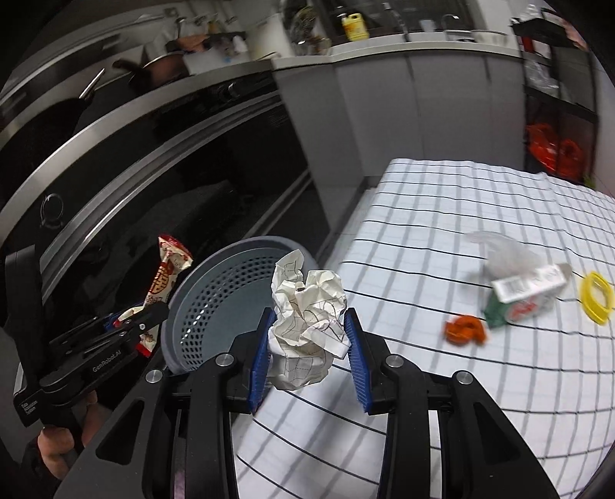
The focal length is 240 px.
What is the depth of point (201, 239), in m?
0.468
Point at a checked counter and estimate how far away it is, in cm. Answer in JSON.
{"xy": [461, 207], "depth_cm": 32.6}
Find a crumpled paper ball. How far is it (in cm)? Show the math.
Pixel: (308, 318)
Edges: (274, 320), (342, 319)
Apparent size = √((342 − 274)² + (320 − 319)²) = 68 px
Actual size ≈ 3.2 cm
Depth = focal length × actual size / apparent size = 240 × 3.2 / 68 = 11.3 cm
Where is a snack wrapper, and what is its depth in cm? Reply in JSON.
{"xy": [165, 276], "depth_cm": 18.5}
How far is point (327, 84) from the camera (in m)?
0.790
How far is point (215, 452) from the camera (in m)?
0.038
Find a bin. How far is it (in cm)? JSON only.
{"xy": [215, 307], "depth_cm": 43.0}
